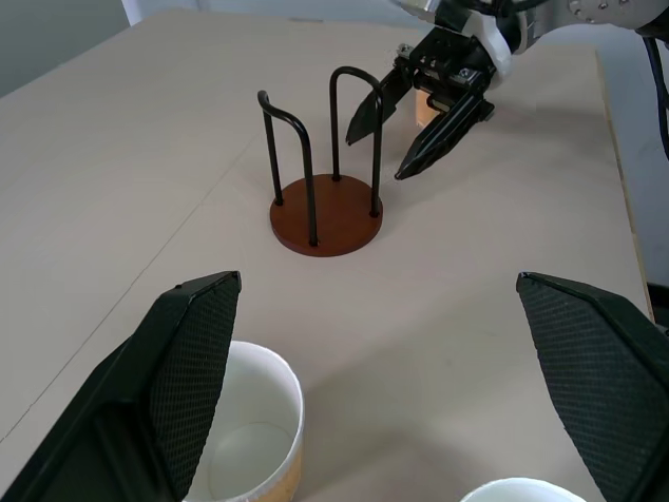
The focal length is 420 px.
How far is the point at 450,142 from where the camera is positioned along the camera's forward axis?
0.305 metres

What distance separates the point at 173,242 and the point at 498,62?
1.013 feet

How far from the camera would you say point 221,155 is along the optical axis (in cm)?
46.4

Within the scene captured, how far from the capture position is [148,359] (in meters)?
0.062

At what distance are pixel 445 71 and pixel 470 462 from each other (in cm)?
26.9

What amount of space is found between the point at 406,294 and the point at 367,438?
113 mm

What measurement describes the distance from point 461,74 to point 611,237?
196 mm

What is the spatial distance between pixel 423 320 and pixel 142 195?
309 millimetres

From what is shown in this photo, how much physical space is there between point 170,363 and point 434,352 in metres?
0.255

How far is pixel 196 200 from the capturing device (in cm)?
41.7

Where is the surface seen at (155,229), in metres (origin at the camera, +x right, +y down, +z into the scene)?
(-0.170, -0.021, 0.393)

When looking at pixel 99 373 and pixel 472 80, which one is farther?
pixel 472 80

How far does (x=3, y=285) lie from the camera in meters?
0.359

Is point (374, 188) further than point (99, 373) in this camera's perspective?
Yes

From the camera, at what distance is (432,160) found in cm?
30.4

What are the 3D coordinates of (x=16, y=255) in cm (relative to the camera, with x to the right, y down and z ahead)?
(-29.8, 0.4, 38.2)

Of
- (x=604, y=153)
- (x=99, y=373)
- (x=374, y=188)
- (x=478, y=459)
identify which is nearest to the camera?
(x=99, y=373)

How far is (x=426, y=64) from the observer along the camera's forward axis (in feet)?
1.033

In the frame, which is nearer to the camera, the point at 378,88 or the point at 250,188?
the point at 378,88

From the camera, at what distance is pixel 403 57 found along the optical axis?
1.084 ft

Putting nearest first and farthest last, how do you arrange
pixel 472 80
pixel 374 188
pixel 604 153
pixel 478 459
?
pixel 478 459, pixel 472 80, pixel 374 188, pixel 604 153

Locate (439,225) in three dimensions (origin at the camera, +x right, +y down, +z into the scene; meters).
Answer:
(0.094, -0.023, 0.373)

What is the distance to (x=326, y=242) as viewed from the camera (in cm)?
35.9
